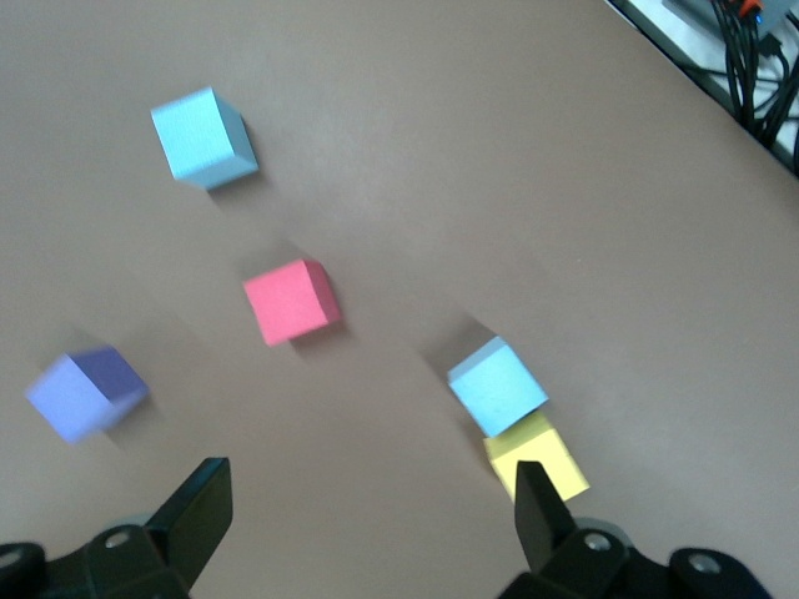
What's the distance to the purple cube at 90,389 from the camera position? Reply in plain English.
Approximately 0.443 m.
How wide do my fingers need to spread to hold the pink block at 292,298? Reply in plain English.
Best guess: 0.075 m.
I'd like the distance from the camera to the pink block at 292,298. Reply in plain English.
The pink block at 292,298 sits about 0.422 m away.
